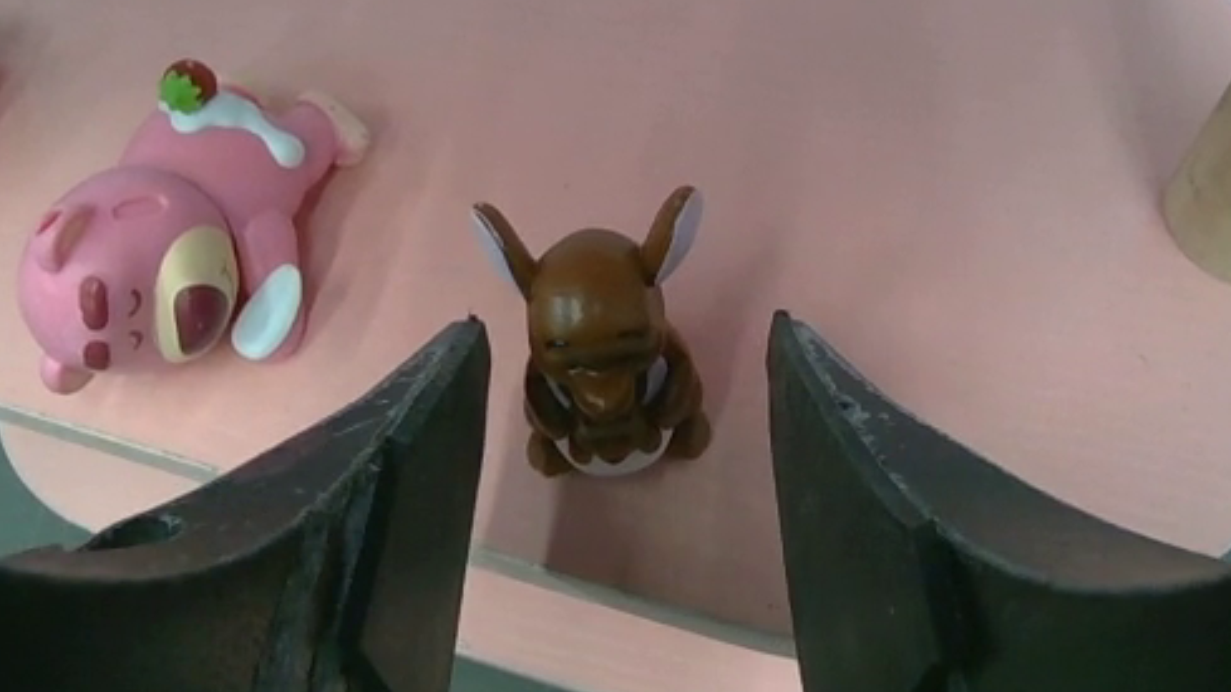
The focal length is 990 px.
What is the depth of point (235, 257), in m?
0.166
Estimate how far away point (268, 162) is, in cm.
17.1
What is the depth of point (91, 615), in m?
0.043
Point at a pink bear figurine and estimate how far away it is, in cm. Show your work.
Location: (169, 252)
Opposite edges: (138, 367), (234, 88)
Size in the image = √((234 - 138)² + (367 - 88)²) = 295 px
Real size ≈ 4.9 cm
Depth = focal length · real size / size in the image = 990 · 4.9 / 295 = 16.4 cm
